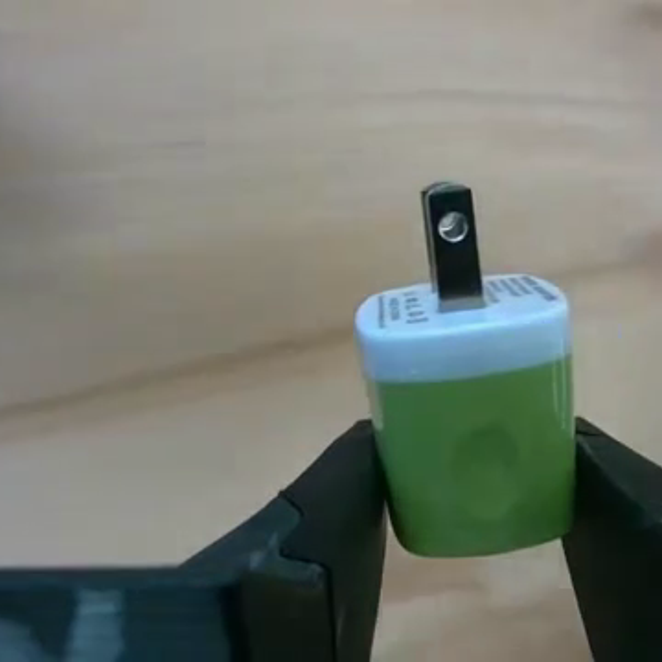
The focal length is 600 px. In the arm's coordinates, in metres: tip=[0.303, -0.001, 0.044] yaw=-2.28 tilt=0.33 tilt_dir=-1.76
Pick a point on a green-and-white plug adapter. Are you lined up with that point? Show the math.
Green-and-white plug adapter: pixel (471, 422)
Where the gripper would land: (472, 440)
Offset right in the image ≈ -0.012 m
Offset up in the image ≈ 0.014 m
Image right, in the arm's axes = (cos(yaw), sin(yaw)) = (cos(-2.28), sin(-2.28)) = (-0.651, -0.759)
Image up, in the arm's axes = (-sin(yaw), cos(yaw)) = (0.759, -0.651)
Move = offset right × image right + offset up × image up = -0.012 × (-0.651, -0.759) + 0.014 × (0.759, -0.651) = (0.018, 0.000) m
Goal = tip + move = (0.303, -0.001) + (0.018, 0.000) = (0.321, -0.001) m
Distance to move = √(0.018² + 0.000²) = 0.018 m
Lined up (within 0.02 m)? 0.018 < 0.02, so yes
